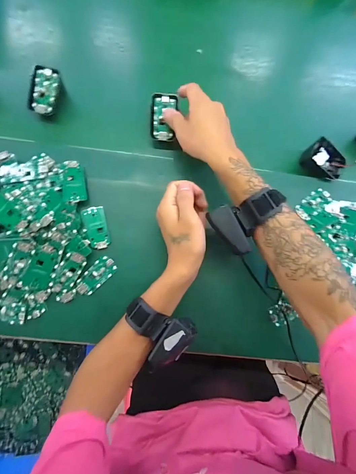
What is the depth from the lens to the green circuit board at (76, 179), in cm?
37.5
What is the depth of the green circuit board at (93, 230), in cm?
38.0
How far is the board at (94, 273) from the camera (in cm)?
37.4
